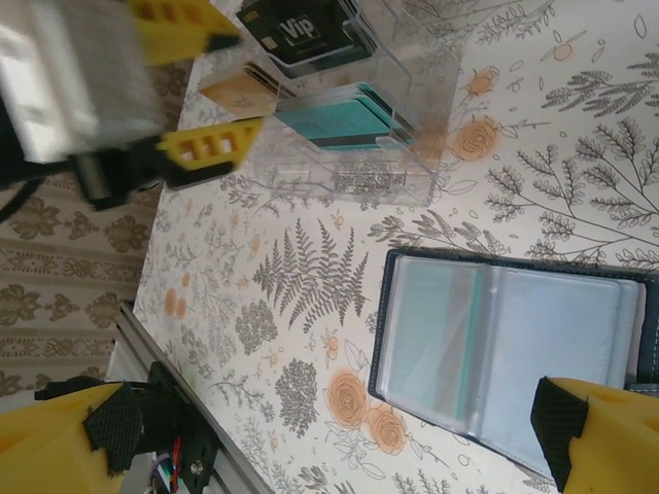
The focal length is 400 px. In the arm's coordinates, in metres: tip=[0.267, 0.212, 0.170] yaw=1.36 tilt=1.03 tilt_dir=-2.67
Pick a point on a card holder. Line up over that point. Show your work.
Card holder: pixel (505, 355)
Spot straight below the gripper: (566, 377)
Offset right in the image ≈ -0.025 m
Offset up in the image ≈ 0.012 m
Image right, in the arm's axes = (cos(yaw), sin(yaw)) = (cos(1.36), sin(1.36)) = (0.209, 0.978)
Image up, in the arm's axes = (-sin(yaw), cos(yaw)) = (-0.978, 0.209)
Move = offset right * image right + offset up * image up = -0.025 * (0.209, 0.978) + 0.012 * (-0.978, 0.209) = (-0.017, -0.022) m
Target = tip + move = (0.267, 0.212) + (-0.017, -0.022) = (0.250, 0.190) m
Length of the move = sqrt((-0.017)^2 + (-0.022)^2) = 0.028 m
Lined up before moving (within 0.02 m)? 0.028 >= 0.02, so no
